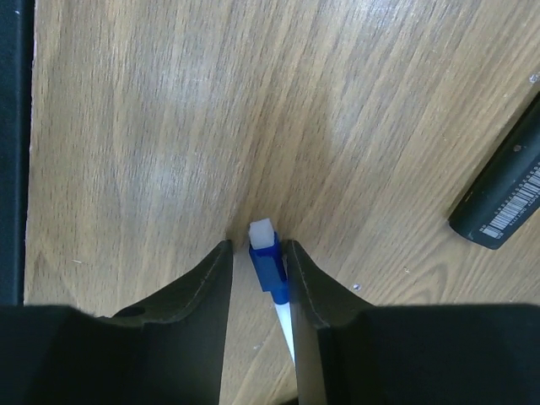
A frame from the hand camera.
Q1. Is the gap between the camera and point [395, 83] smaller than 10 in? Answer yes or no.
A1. yes

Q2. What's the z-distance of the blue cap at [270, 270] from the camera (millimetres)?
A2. Depth: 142 mm.

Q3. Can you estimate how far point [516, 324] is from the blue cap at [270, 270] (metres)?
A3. Close to 0.114 m.

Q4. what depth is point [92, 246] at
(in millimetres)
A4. Its depth is about 154 mm.

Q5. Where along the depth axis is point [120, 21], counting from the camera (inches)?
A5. Somewhere near 4.5 in.

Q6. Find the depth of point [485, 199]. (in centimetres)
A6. Roughly 12.8 cm from the viewpoint.

